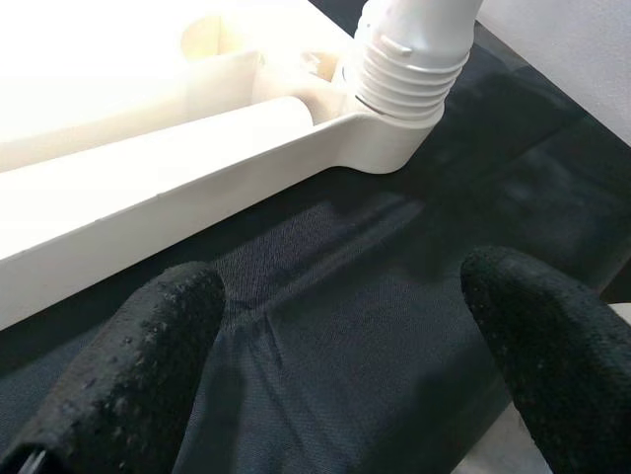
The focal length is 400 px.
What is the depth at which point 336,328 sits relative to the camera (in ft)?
0.57

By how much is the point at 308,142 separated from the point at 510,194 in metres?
0.15

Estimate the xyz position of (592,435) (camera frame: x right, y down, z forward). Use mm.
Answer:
(43, 30, 61)

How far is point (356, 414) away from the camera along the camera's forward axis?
155 mm

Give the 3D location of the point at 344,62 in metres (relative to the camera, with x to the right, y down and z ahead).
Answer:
(0.014, -0.088, 0.200)

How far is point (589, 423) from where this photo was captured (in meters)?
0.06

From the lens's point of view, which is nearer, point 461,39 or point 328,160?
point 461,39

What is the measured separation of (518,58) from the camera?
1.177ft

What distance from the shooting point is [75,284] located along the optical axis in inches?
5.75

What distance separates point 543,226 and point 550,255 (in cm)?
2.1

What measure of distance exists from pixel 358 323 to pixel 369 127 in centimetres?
9.4

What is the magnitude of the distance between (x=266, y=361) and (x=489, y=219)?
15.7cm

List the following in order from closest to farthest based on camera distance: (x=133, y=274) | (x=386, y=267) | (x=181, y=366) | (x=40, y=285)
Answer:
(x=181, y=366) < (x=40, y=285) < (x=133, y=274) < (x=386, y=267)

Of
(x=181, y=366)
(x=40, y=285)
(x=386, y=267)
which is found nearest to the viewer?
(x=181, y=366)

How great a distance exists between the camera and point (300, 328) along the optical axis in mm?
169

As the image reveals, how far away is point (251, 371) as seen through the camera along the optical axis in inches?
6.06

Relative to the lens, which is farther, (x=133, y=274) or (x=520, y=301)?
(x=133, y=274)

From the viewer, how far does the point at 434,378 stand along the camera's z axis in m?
0.17

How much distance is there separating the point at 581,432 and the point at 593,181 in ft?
0.91

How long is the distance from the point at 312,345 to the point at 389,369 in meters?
0.04

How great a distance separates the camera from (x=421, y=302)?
191 millimetres

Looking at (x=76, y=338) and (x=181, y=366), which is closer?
(x=181, y=366)

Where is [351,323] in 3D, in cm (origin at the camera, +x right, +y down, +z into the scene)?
(1.6, 3.7, 17.6)
